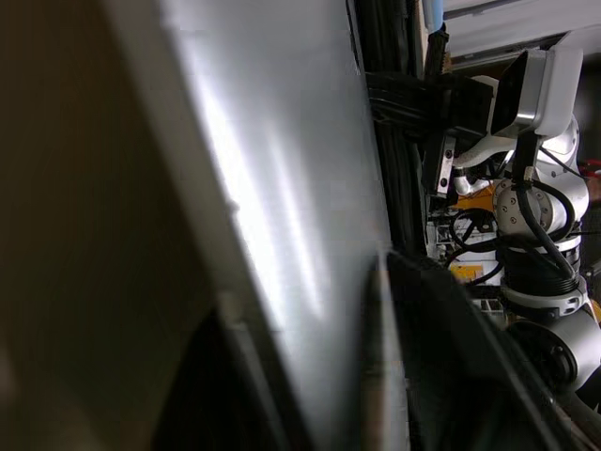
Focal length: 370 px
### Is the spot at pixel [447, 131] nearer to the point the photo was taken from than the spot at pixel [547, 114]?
no

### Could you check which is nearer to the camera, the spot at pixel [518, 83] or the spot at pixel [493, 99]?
the spot at pixel [518, 83]

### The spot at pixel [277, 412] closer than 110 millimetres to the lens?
yes

